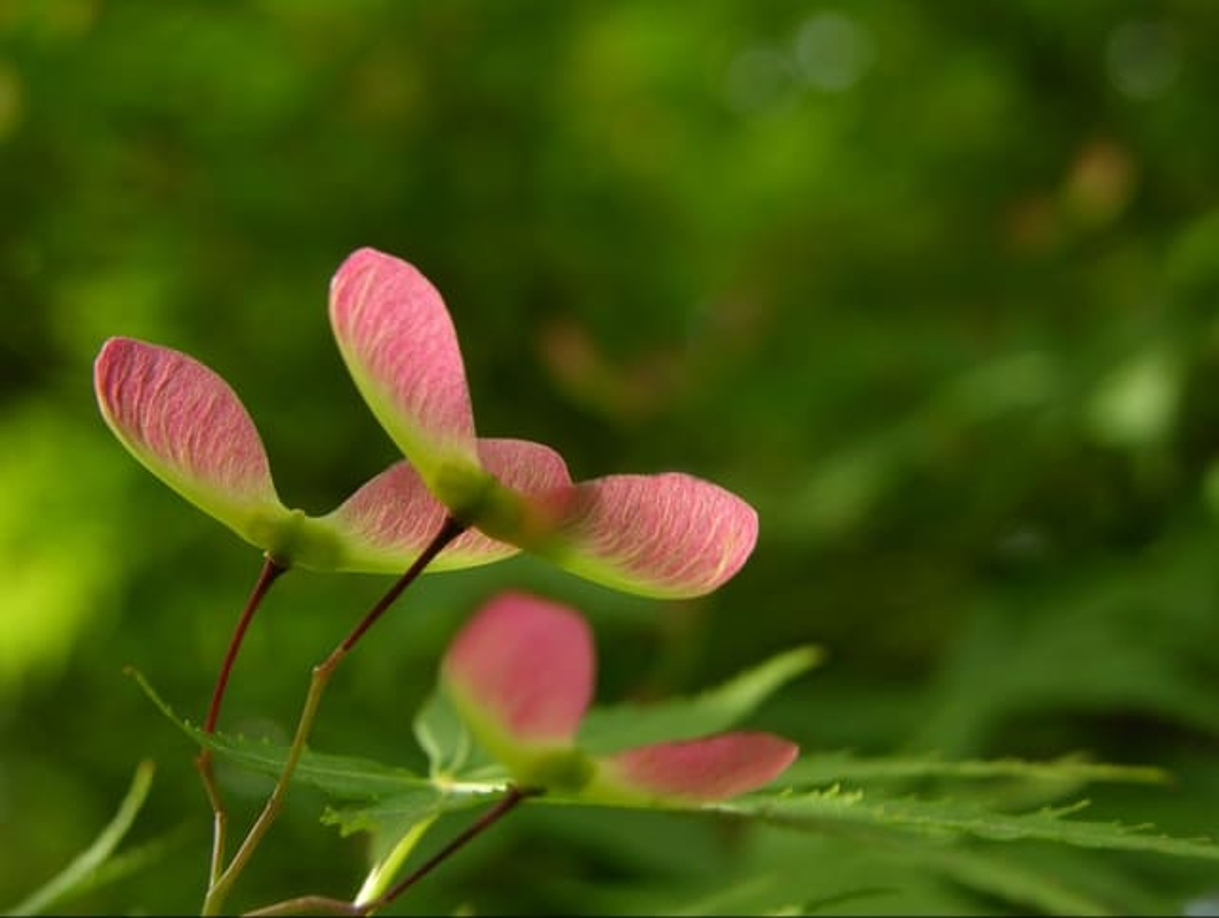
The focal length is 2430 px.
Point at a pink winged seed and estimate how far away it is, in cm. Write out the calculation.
Position in the image: (419, 513)
Edge pixels: (349, 539), (564, 465)
Size in pixels = √((564 - 349)² + (539 - 465)²) = 227 px
Actual size ≈ 1.3 cm
Distance from the camera = focal length · actual size / size in pixels = 2430 · 1.3 / 227 = 13.9 cm
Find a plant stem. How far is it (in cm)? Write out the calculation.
Position in the image: (218, 701)
Edge pixels: (210, 884), (267, 557)
Size in pixels = √((267 - 210)² + (884 - 557)²) = 332 px
Actual size ≈ 1.9 cm
Distance from the camera = focal length · actual size / size in pixels = 2430 · 1.9 / 332 = 13.9 cm
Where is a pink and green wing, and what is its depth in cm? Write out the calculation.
Position in the image: (408, 368)
Edge pixels: (359, 250), (465, 499)
Size in pixels = √((465 - 359)² + (499 - 250)²) = 271 px
Actual size ≈ 1.5 cm
Distance from the camera = focal length · actual size / size in pixels = 2430 · 1.5 / 271 = 13.5 cm
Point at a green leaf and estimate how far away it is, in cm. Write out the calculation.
Position in the image: (970, 768)
Edge pixels: (787, 772), (1164, 772)
Size in pixels = 1164 - 787 = 377 px
Actual size ≈ 2.6 cm
Distance from the camera = focal length · actual size / size in pixels = 2430 · 2.6 / 377 = 16.8 cm
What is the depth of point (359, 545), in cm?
14.1
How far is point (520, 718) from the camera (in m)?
0.129
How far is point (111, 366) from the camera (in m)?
0.134
